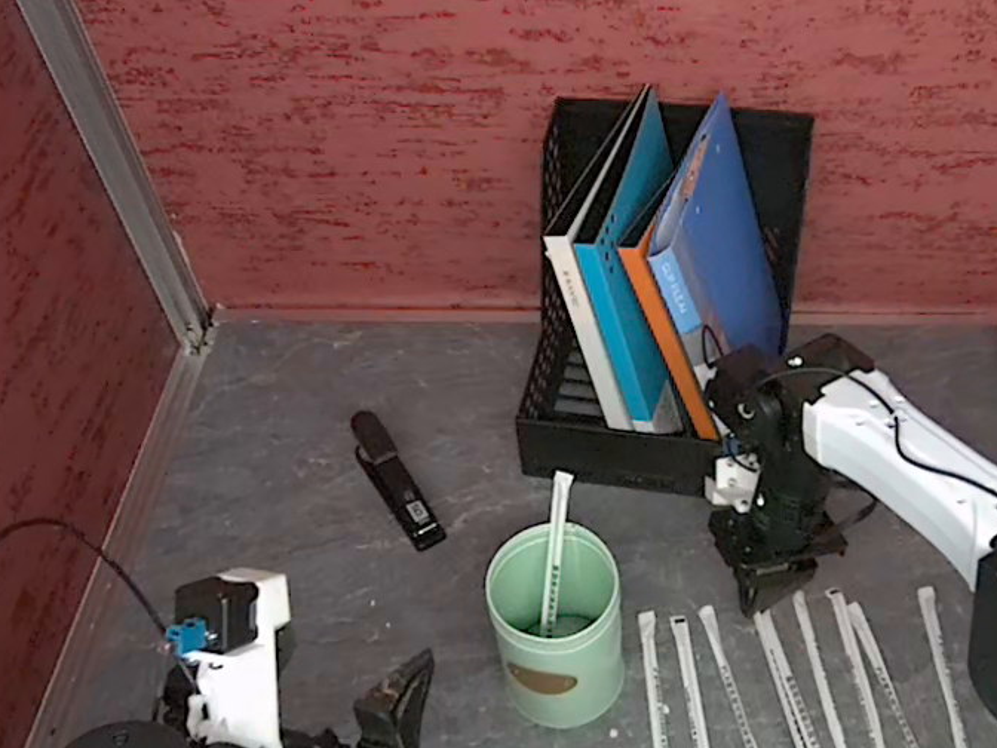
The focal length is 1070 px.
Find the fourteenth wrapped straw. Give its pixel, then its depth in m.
(696, 733), 0.918 m
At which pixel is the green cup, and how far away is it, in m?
(561, 678), 0.855 m
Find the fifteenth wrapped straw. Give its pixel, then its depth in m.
(650, 640), 0.975 m
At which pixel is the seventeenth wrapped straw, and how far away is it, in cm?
(564, 483), 85.4 cm
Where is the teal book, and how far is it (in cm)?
(625, 322), 92.2 cm
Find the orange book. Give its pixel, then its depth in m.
(638, 261), 0.874 m
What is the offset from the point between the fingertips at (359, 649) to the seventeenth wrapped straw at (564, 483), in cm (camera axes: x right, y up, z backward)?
10.5, 8.8, -20.8
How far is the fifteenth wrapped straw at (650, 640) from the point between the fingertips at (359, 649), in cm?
37.6
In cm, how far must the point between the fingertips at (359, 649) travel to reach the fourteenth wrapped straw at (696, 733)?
36.9
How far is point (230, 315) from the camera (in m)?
1.260
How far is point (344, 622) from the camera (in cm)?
98.9
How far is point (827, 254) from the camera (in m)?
1.181
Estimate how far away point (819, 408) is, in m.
0.723
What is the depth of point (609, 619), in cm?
83.0
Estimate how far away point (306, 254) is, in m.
1.203
